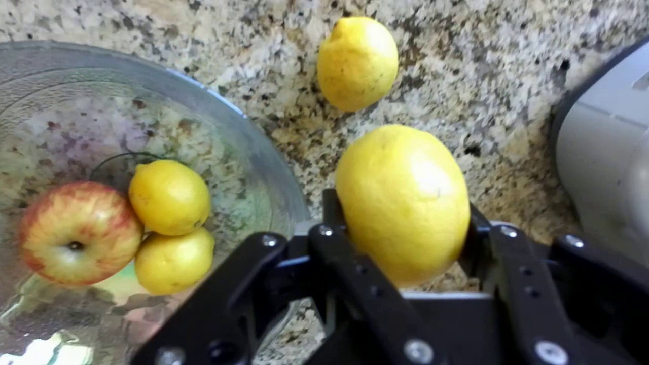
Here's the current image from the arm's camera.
(1) From where this photo was taken, how far away is the spot at pixel [385, 136]?
Solution: approximately 143 mm
(2) Is the spot at pixel [612, 256] nearer the camera than the spot at pixel [560, 213] is?
Solution: yep
(3) camera to the spot at pixel [444, 65] distance pls
Solution: approximately 337 mm
(4) what is distance of the spot at pixel [404, 227] to the camera
Solution: approximately 128 mm
(5) Given 200 mm, is the spot at pixel [227, 191] nearer the camera than that?
Solution: nope
(6) How far is the spot at pixel [27, 188] from where the picture was taken?
Solution: approximately 321 mm
(7) how far away is the spot at pixel [560, 213] from the spot at pixel [385, 136]
Solution: approximately 399 mm
